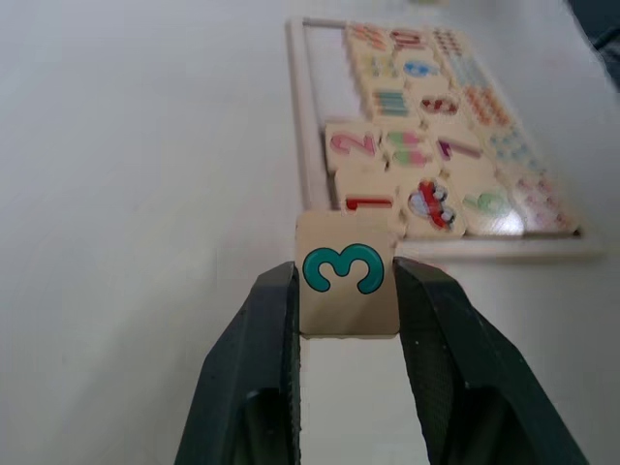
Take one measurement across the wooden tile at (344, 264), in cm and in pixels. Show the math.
Real size ≈ 3.2 cm
Edge pixels: (341, 213), (350, 335)
Size in the image = √((350 − 341)² + (335 − 213)²) = 122 px
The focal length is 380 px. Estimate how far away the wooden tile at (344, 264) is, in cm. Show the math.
Depth = focal length × real size ÷ size in the image = 380 × 3.2 ÷ 122 = 10.0 cm
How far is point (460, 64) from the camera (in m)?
0.247
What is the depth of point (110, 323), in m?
0.123
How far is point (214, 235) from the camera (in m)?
0.148
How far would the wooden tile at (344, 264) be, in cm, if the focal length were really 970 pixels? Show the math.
Depth = focal length × real size ÷ size in the image = 970 × 3.2 ÷ 122 = 25.4 cm
